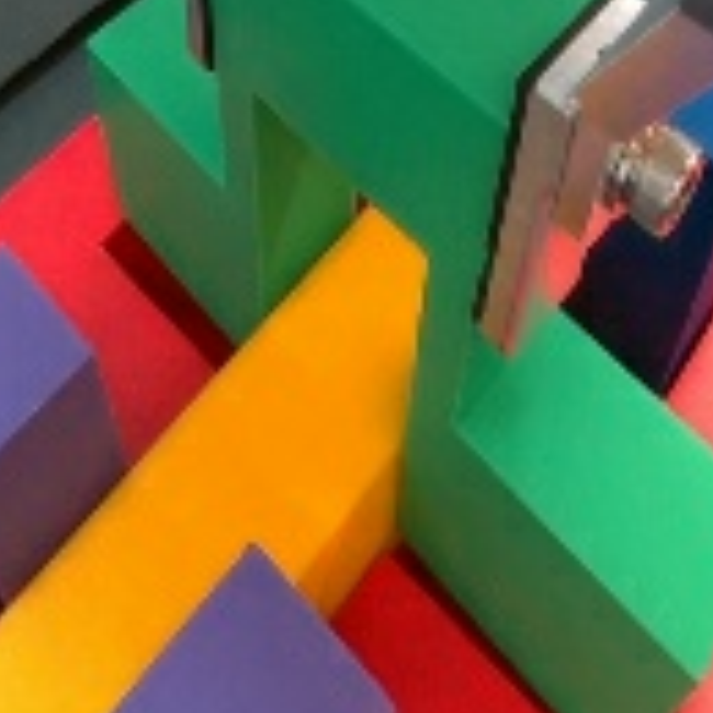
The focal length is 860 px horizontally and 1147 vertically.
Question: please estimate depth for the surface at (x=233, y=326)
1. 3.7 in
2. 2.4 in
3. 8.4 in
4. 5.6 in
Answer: 3

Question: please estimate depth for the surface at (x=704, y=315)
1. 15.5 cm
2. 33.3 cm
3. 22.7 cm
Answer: 3

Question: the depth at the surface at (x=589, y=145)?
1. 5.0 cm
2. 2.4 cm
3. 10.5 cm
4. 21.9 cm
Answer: 3

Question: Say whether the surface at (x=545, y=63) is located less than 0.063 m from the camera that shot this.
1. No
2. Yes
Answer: 1

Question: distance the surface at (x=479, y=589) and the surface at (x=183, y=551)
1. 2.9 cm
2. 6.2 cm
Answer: 2

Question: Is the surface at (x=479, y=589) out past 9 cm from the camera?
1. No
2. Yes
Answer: 2

